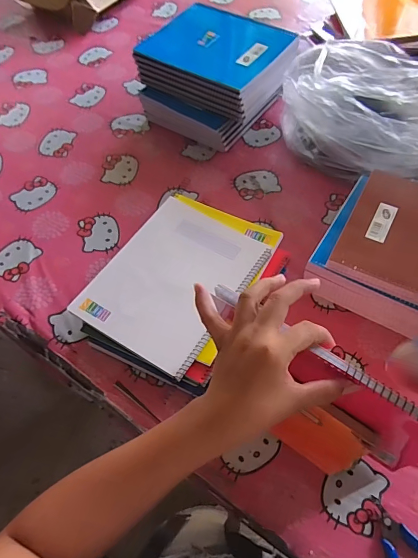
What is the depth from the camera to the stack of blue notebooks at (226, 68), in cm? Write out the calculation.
Edge pixels: (140, 42), (275, 100)
True span parallel to the image plane ≈ 29.6 cm
Span in the image = √((275 - 140)² + (100 - 42)²) = 147 px
Focal length ≈ 370 px
Distance from the camera = focal length × true span / span in the image = 370 × 29.6 / 147 = 74.5 cm
